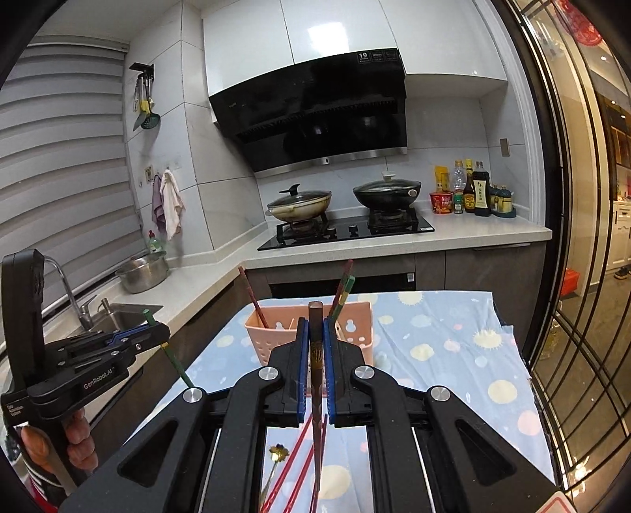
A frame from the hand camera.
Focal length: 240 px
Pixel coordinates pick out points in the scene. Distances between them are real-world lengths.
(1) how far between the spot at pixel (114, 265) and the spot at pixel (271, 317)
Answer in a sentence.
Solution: The distance is about 101.9 centimetres.
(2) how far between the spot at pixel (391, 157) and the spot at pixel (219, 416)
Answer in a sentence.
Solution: The distance is about 140.4 centimetres.
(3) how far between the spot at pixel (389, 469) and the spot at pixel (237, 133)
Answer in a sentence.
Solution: The distance is about 127.7 centimetres.
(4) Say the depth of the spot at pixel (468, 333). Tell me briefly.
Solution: Depth: 42.0 centimetres.
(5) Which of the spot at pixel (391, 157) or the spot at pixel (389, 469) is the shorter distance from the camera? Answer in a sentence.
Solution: The spot at pixel (389, 469) is closer.
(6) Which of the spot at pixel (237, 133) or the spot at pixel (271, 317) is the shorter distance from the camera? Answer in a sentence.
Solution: The nearer one is the spot at pixel (271, 317).
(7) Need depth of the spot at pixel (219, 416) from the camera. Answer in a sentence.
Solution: The spot at pixel (219, 416) sits about 6.3 centimetres away.
